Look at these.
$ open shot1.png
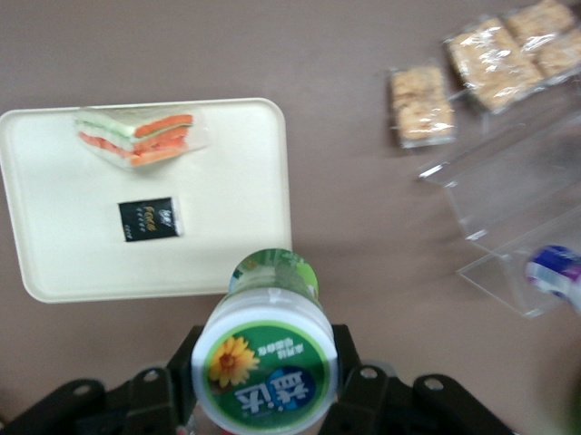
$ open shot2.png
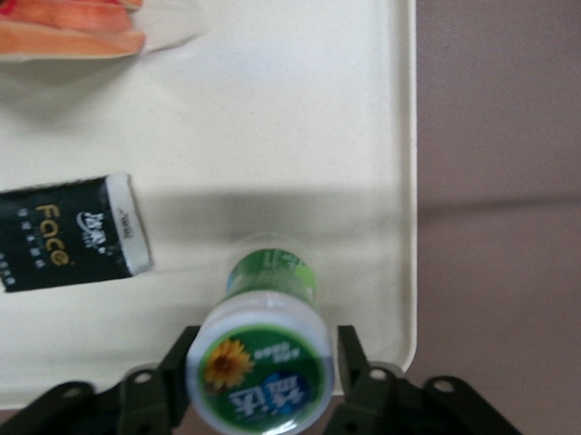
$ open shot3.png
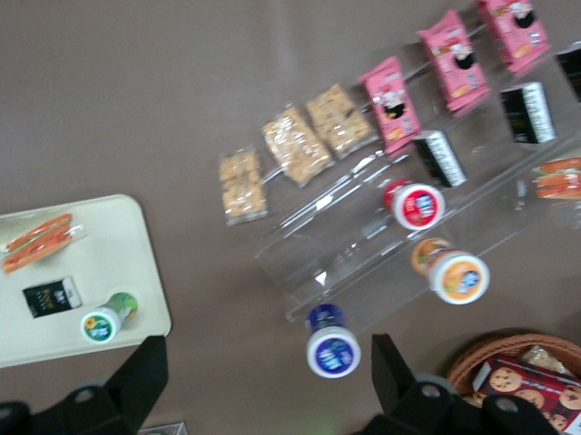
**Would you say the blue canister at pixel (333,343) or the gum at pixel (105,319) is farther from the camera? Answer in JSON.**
{"result": "gum"}

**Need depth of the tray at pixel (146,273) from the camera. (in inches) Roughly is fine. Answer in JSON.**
{"result_in": 24}

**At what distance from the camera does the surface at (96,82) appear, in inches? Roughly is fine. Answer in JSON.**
{"result_in": 22}

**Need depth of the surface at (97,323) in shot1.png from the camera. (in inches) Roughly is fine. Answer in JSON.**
{"result_in": 20}

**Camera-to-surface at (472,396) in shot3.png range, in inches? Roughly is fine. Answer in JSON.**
{"result_in": 24}

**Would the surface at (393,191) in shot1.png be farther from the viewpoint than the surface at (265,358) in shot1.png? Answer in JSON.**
{"result": true}

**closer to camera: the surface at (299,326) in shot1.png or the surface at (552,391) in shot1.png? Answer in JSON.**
{"result": "surface at (299,326) in shot1.png"}

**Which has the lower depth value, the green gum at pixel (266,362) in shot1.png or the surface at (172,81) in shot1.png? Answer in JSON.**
{"result": "green gum at pixel (266,362) in shot1.png"}

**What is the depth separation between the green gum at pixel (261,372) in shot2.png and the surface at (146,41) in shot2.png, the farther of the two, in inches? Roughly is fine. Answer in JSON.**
{"result_in": 2}

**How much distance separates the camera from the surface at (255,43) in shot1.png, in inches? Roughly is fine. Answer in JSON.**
{"result_in": 18}

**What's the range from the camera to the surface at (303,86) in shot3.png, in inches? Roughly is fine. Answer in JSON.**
{"result_in": 22}

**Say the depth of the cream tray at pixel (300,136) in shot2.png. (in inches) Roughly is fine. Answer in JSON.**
{"result_in": 7}

